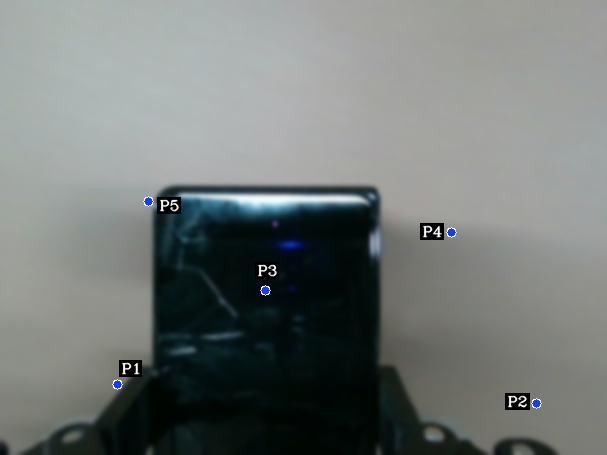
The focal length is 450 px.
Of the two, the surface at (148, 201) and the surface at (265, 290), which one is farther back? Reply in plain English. Out of the surface at (148, 201) and the surface at (265, 290), the one further from the camera is the surface at (148, 201).
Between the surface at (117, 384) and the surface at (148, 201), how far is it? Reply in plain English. The 3D distance between the surface at (148, 201) and the surface at (117, 384) comes to 87 millimeters.
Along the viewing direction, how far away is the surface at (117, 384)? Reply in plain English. Along the camera's viewing axis, the surface at (117, 384) is 206 millimeters out.
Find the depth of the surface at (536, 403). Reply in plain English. Seen from the camera, the surface at (536, 403) lies at a depth of 220 millimeters.
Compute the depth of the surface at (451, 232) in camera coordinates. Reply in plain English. From the lens, the surface at (451, 232) is about 205 millimeters away.
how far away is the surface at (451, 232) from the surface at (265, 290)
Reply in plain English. From the surface at (265, 290) to the surface at (451, 232) it is 110 millimeters.
